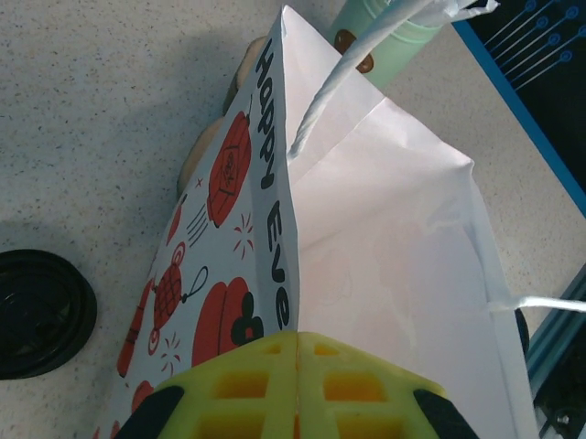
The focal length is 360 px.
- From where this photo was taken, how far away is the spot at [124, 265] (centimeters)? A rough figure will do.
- Approximately 33 centimeters
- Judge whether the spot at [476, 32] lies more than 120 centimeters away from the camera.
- No
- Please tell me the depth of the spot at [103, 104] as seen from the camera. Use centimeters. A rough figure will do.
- Approximately 37 centimeters
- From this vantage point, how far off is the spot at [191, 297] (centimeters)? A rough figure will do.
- Approximately 16 centimeters
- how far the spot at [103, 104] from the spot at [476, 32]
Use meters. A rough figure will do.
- Approximately 0.71 meters
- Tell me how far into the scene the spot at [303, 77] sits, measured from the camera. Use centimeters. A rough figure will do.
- Approximately 14 centimeters
